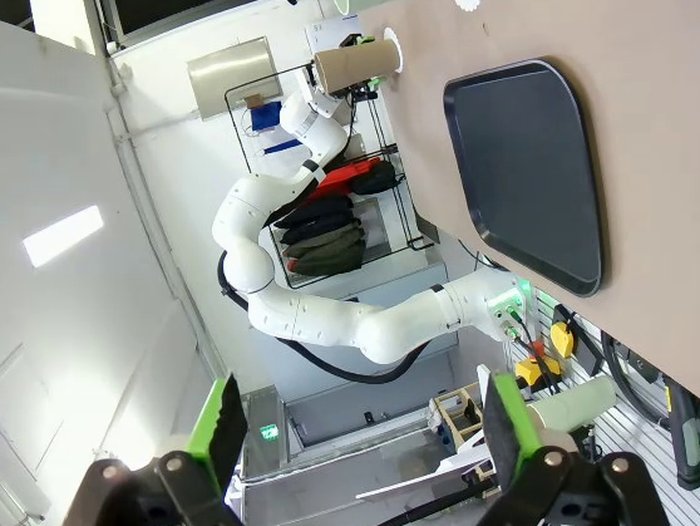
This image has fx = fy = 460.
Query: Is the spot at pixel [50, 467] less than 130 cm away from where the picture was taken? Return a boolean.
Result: false
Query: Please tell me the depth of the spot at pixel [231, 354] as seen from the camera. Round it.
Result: 491 cm
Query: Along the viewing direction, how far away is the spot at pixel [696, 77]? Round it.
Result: 24 cm
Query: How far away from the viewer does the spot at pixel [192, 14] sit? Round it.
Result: 394 cm
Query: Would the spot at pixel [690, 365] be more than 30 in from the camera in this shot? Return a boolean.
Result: false
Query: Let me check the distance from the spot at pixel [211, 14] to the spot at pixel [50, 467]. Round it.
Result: 414 cm
